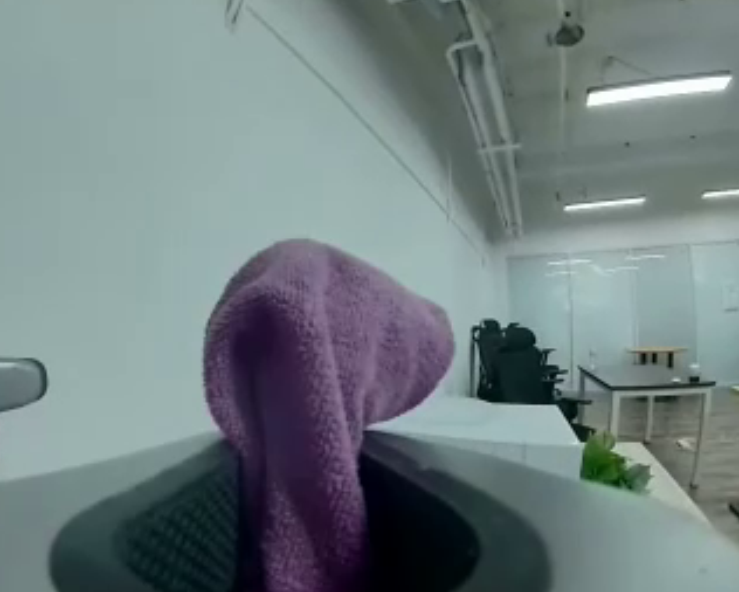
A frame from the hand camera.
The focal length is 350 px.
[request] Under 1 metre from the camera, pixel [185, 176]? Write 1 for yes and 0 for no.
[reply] 1
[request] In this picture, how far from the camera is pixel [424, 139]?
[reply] From the lens, pixel [424, 139] is about 2.61 metres away.
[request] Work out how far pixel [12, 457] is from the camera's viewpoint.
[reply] Relative to the camera, pixel [12, 457] sits at a depth of 0.36 metres.
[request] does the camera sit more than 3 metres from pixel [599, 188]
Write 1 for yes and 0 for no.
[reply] 1
